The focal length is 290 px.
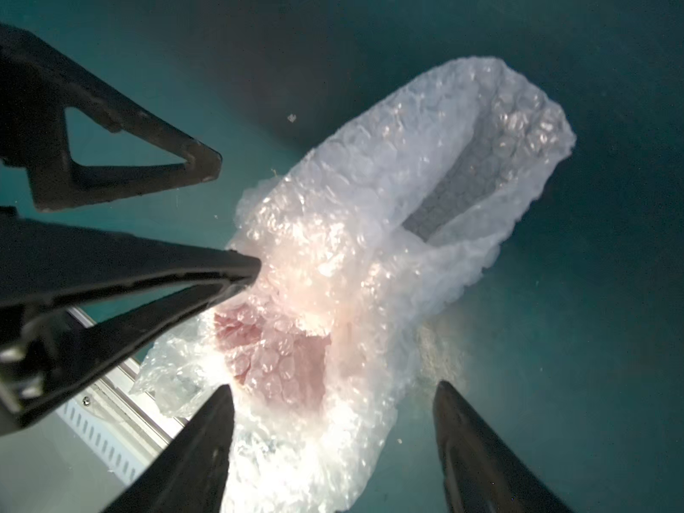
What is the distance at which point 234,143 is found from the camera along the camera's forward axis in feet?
0.720

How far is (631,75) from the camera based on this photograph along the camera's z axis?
0.156 meters

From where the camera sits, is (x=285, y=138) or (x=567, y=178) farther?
(x=285, y=138)

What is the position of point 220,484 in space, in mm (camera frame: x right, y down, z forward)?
(-37, 63, 85)

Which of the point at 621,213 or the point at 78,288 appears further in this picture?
the point at 621,213

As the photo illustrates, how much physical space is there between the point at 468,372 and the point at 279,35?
0.253 meters

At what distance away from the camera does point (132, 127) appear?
0.121 meters

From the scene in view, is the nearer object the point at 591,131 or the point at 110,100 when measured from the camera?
the point at 110,100

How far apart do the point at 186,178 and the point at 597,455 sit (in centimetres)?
27.8

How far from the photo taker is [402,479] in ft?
0.714

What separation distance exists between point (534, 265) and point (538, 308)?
0.024 metres

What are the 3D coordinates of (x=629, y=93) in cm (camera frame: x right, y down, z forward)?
(14.9, -7.9, 15.7)

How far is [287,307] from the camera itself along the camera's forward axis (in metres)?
0.131

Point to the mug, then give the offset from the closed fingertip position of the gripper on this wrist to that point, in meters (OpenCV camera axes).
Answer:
(280, 355), offset (-0.024, -0.004, 0.040)

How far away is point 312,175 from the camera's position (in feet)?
0.378

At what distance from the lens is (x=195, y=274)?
0.330 feet

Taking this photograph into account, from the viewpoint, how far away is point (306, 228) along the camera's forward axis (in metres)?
0.118

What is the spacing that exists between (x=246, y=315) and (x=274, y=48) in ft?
0.588
